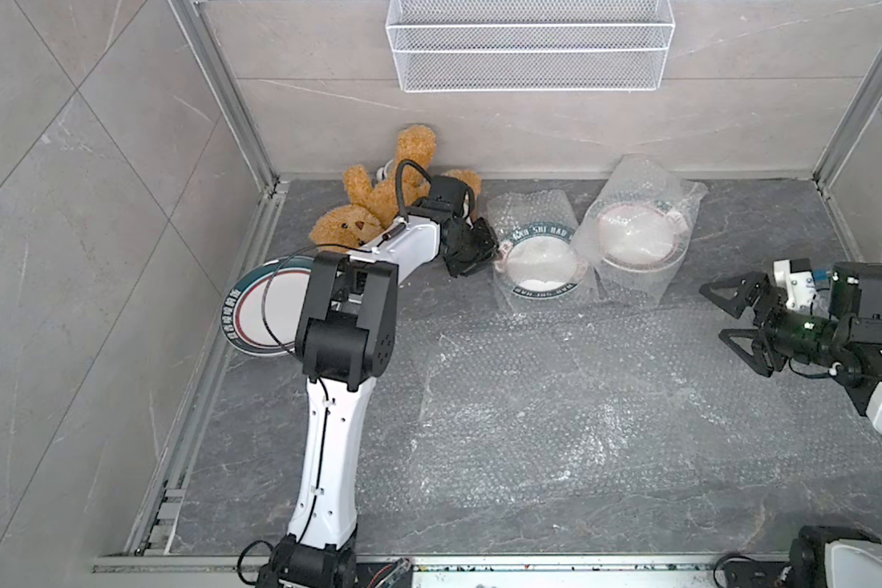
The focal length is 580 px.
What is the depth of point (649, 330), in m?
0.988
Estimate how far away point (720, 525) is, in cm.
81.1
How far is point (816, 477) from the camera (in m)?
0.850
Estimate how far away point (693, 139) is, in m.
1.194
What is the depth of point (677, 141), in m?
1.200
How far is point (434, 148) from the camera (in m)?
1.111
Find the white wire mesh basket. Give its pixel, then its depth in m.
(443, 46), 1.018 m
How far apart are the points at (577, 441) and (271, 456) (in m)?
0.455
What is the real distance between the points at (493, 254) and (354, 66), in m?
0.427
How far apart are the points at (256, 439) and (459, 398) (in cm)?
30.9
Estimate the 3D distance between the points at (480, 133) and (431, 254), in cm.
43.0
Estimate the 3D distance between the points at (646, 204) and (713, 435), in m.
0.437
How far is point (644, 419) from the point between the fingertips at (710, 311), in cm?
20.8
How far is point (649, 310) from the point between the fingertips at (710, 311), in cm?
21.1
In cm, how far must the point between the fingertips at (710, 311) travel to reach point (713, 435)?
21.3
